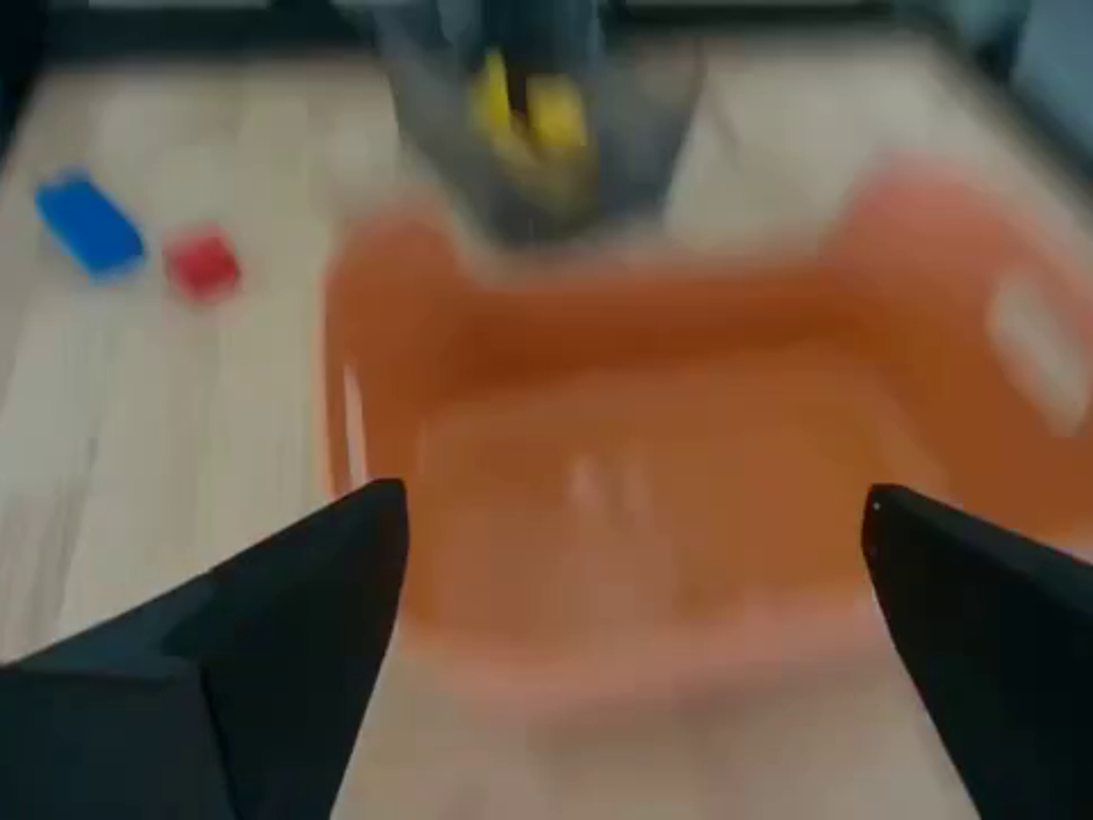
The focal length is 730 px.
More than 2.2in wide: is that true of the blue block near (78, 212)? No
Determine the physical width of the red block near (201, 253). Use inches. Around 1.4in
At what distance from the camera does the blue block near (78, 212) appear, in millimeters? Around 406mm
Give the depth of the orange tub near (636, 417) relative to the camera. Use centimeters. Around 36.0cm
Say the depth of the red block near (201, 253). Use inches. Around 15.8in
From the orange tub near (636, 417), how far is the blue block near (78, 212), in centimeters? Around 33.2cm
